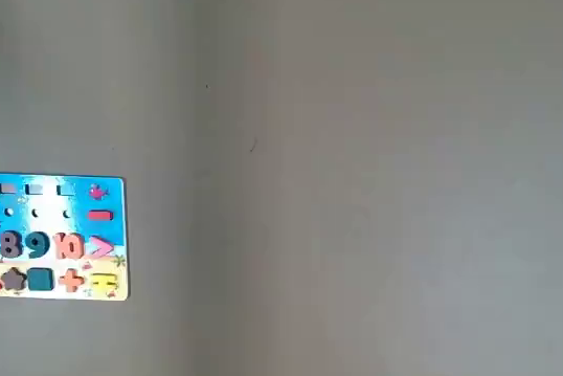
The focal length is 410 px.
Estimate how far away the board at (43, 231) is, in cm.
60.2
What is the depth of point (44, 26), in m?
0.53
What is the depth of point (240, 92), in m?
0.54
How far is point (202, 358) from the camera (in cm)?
60.6
